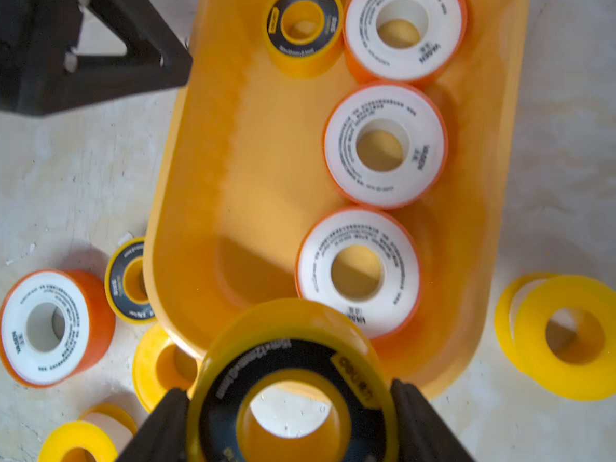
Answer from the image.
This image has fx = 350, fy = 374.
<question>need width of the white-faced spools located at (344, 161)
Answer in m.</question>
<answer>Looks like 0.071m.</answer>
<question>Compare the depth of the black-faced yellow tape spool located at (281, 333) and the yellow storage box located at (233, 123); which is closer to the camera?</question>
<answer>Should be the black-faced yellow tape spool.</answer>
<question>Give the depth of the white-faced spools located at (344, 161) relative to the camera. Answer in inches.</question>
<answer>Roughly 8.5in.</answer>
